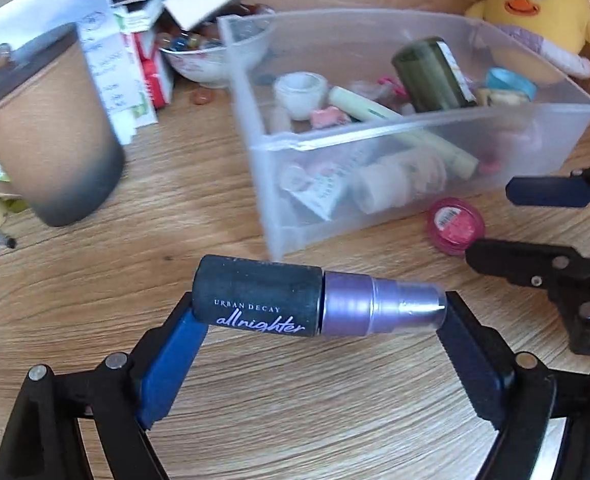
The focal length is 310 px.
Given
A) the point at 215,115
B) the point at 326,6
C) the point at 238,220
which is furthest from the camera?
the point at 326,6

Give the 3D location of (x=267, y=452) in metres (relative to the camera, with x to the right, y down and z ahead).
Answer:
(-0.014, 0.091, 0.111)

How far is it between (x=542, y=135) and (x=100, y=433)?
24.6 centimetres

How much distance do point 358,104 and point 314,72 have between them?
0.077 meters

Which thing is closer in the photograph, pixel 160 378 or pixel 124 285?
pixel 160 378

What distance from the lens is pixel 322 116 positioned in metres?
0.202

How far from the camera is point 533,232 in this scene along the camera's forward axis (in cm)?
16.5

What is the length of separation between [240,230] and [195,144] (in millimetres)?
91

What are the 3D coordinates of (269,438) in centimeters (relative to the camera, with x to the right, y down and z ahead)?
(-1.2, 8.5, 11.5)

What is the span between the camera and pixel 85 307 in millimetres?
149

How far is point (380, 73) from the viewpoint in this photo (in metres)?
0.251

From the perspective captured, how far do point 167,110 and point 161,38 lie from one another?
6.7cm

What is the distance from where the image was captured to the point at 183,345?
0.095m

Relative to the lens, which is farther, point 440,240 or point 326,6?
point 326,6

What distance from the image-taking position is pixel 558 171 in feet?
0.644

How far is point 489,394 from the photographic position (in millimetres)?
65

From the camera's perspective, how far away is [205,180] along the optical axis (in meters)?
0.198

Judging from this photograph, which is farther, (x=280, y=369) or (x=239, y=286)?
(x=280, y=369)

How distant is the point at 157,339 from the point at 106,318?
0.281 ft

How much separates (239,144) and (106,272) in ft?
0.417

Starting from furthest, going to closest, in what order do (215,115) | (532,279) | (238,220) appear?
(215,115)
(238,220)
(532,279)

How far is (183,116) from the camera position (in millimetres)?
242

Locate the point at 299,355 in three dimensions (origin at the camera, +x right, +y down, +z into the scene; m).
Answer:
(0.001, 0.053, 0.136)
